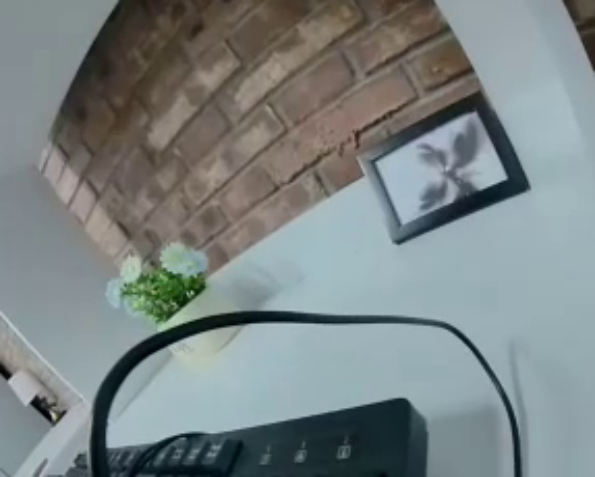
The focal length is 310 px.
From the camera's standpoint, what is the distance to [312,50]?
0.43 metres

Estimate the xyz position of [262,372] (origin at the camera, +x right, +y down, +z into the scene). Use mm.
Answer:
(-38, 130, 291)

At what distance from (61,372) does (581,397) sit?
2.193ft

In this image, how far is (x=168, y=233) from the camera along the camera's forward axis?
0.65 meters

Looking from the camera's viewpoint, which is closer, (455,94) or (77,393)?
(455,94)

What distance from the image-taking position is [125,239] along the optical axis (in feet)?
2.30

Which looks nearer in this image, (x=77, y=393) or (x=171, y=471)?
(x=171, y=471)

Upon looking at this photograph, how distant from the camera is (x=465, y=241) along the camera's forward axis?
274mm

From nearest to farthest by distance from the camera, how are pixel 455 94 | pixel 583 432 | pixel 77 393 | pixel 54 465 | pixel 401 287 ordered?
1. pixel 583 432
2. pixel 401 287
3. pixel 455 94
4. pixel 77 393
5. pixel 54 465

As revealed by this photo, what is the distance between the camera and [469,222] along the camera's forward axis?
302 mm

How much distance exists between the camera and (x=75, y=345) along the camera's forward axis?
49.7 centimetres

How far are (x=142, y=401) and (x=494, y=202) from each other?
596mm

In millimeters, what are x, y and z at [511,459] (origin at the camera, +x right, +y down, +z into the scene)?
(89, 85, 89)

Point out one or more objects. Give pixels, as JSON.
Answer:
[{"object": "black cable", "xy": [291, 318]}]

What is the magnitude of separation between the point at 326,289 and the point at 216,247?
313mm

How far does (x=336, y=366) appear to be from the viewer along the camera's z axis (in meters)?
0.23

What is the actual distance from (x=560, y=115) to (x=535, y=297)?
22.5 cm

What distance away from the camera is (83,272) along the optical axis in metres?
0.58
